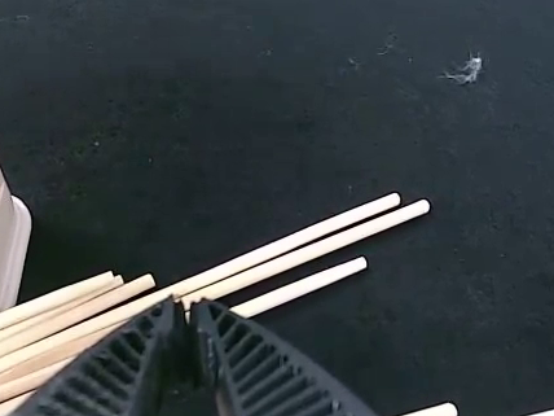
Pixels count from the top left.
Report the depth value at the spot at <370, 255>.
9 in.
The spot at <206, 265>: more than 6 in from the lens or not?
Yep.
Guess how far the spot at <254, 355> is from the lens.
4 in.
